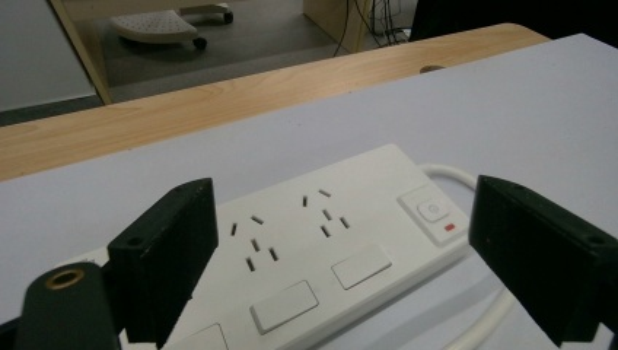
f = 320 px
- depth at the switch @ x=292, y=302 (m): 0.15
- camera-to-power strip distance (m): 0.17
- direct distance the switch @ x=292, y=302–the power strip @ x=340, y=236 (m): 0.04
